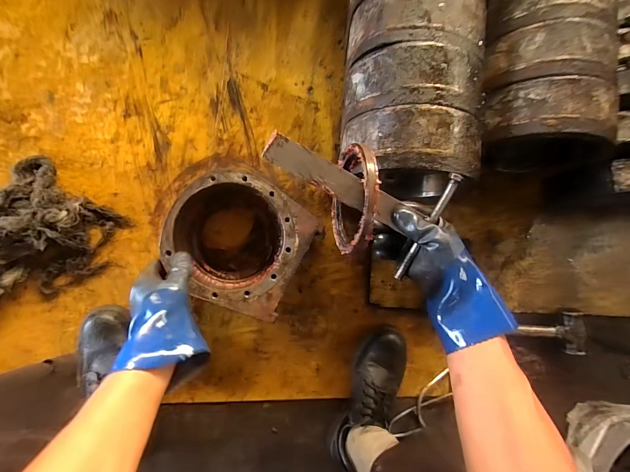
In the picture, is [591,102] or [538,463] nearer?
[538,463]

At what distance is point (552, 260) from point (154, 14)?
0.965 meters

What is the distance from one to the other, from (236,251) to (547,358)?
2.256 feet

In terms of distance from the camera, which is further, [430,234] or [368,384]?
[368,384]

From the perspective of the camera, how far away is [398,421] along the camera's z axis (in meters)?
0.680

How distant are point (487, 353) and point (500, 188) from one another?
0.458 metres

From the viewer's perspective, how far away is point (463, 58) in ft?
1.533

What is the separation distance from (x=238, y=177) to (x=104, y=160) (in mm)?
270

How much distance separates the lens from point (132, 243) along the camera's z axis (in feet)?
1.984

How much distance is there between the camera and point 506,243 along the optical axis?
72.3cm

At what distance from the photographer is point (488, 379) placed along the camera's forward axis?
0.342 meters

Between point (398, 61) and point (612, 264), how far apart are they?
0.695 meters

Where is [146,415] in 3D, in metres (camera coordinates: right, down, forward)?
(-0.174, 0.186, 0.338)

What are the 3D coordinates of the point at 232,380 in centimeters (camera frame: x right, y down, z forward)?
(-15.6, 27.5, 62.0)

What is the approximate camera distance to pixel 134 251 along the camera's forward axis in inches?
23.82

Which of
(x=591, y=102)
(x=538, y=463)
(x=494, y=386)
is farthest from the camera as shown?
(x=591, y=102)

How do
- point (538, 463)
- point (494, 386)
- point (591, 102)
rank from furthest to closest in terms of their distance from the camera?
1. point (591, 102)
2. point (494, 386)
3. point (538, 463)

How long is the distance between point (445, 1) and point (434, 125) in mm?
185

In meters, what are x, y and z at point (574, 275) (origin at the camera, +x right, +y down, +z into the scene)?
(0.583, 0.089, 0.736)

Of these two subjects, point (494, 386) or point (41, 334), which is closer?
point (494, 386)

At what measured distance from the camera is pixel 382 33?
47.9 cm

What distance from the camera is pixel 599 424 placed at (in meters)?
0.572

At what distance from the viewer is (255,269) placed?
2.081 feet
